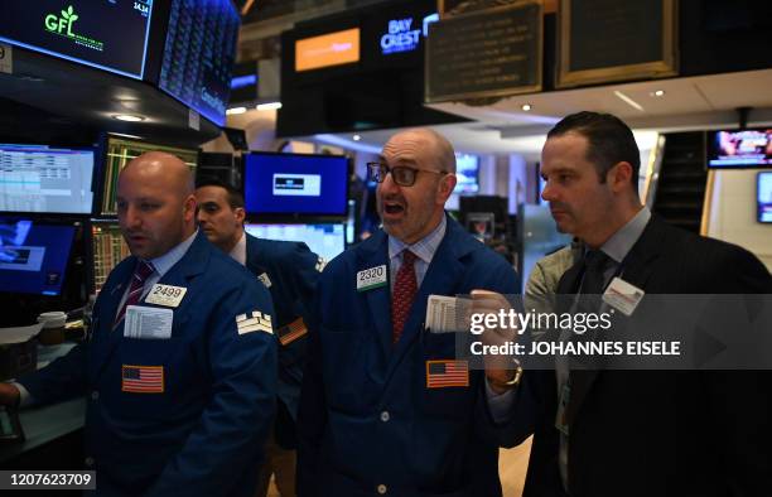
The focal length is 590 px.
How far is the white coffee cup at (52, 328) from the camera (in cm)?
219.5
